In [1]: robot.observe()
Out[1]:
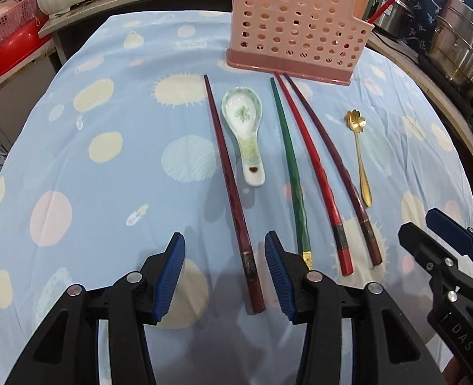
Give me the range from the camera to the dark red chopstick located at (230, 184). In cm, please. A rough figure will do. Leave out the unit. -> 16
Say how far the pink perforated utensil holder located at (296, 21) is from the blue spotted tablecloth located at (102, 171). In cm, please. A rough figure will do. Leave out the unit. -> 26
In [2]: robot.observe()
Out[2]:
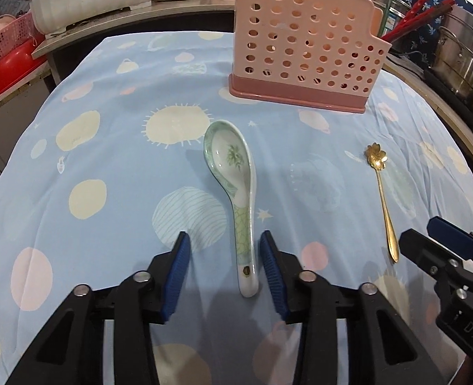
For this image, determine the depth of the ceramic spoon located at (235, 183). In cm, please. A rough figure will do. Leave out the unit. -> 15
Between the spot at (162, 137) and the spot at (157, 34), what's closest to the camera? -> spot at (162, 137)
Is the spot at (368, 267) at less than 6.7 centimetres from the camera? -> No.
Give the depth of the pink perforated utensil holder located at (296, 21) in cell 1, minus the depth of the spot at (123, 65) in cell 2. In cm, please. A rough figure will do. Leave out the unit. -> -6
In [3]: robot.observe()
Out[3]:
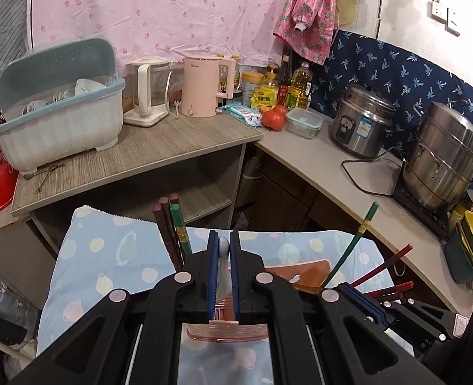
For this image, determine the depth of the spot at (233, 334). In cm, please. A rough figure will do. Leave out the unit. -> 25
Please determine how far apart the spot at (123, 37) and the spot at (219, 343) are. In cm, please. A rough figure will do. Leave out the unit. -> 88
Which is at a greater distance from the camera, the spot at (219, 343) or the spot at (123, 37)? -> spot at (123, 37)
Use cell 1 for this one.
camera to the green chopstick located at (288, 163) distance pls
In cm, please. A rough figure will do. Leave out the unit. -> 17
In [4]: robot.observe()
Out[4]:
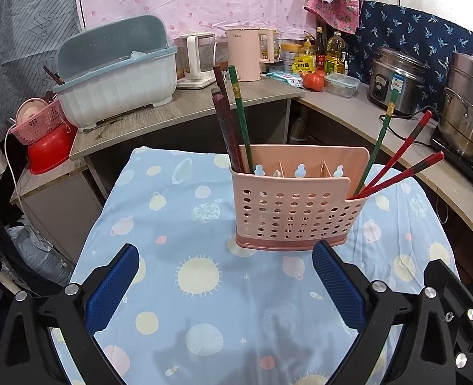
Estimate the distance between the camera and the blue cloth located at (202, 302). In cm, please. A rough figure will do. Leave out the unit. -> 26
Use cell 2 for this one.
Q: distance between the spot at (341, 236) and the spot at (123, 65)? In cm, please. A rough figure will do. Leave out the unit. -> 35
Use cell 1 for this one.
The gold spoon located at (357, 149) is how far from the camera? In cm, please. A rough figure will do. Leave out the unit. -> 20
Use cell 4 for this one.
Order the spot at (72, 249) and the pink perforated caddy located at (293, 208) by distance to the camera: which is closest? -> pink perforated caddy located at (293, 208)
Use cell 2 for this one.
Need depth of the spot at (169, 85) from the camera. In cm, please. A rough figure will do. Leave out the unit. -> 22
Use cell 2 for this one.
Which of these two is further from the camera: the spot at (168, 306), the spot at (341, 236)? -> spot at (341, 236)
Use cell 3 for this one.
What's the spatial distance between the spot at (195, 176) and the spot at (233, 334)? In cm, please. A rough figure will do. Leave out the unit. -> 87
